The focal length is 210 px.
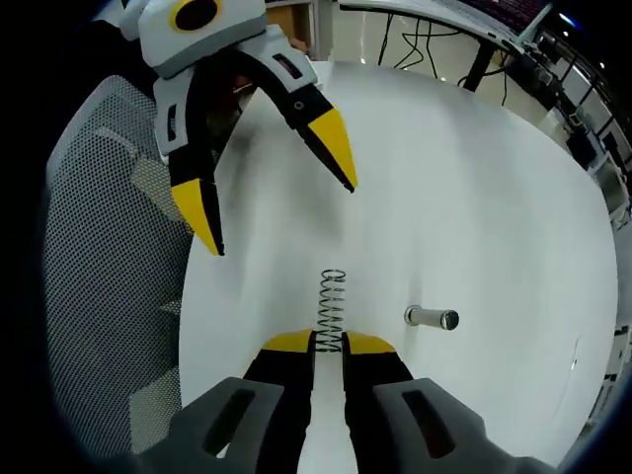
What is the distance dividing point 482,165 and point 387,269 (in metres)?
0.187

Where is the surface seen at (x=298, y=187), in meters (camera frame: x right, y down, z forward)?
(-0.023, -0.049, 0.186)

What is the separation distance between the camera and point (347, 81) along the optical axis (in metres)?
0.237

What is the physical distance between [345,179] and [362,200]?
0.208 feet

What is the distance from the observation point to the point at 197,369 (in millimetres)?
140

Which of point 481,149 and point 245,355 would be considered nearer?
point 245,355

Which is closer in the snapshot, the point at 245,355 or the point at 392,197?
the point at 245,355

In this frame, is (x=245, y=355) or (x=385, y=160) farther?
(x=385, y=160)

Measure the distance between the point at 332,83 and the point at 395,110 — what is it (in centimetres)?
10.0

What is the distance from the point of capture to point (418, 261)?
162 millimetres

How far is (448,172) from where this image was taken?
0.187 m

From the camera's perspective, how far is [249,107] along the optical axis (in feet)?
0.745

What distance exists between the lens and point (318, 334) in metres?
0.122

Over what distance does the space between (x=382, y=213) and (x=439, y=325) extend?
10.6 centimetres

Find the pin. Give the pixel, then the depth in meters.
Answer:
(432, 318), 0.109 meters

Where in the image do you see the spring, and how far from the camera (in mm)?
(333,297), 156 mm

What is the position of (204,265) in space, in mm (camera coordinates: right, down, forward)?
(-108, 23, 168)

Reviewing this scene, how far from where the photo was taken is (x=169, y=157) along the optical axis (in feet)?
0.305

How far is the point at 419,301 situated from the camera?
15.3cm
